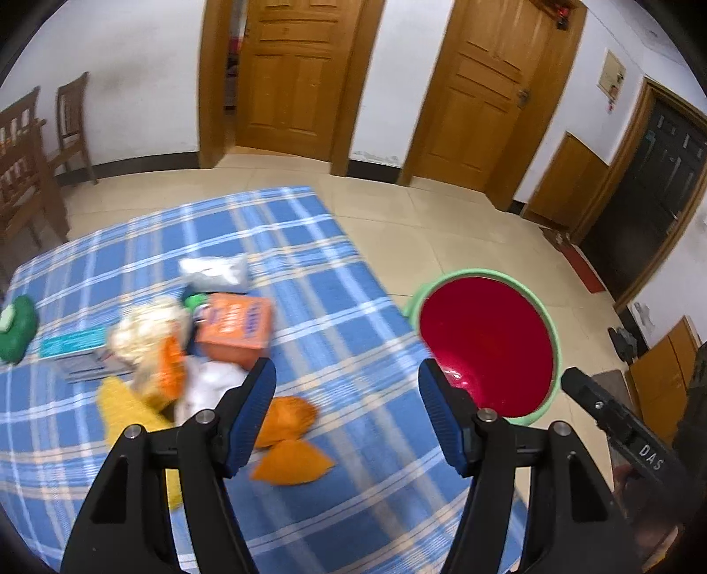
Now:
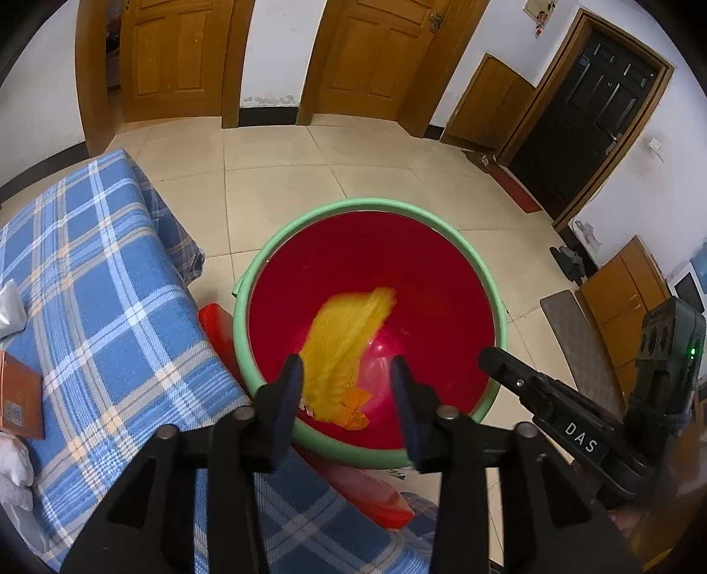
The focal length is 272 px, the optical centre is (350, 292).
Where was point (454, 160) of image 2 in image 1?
[530, 236]
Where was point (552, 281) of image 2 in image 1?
[604, 359]
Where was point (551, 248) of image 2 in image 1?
[609, 329]
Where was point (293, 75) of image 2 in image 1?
[399, 138]
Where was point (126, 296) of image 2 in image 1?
[358, 296]
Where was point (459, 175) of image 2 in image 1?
[535, 252]
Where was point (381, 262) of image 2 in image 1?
[484, 315]
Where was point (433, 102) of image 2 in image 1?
[518, 178]
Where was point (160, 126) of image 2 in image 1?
[271, 158]
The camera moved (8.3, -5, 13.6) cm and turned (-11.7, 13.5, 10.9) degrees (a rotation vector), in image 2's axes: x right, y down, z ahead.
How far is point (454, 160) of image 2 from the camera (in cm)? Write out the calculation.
Match in image 1: (530, 236)
Lens distortion: too large to triangulate
Estimated depth ≈ 171.8 cm
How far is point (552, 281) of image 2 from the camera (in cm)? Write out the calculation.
Match in image 1: (604, 359)
Lens distortion: too large to triangulate
Estimated depth ≈ 127.2 cm
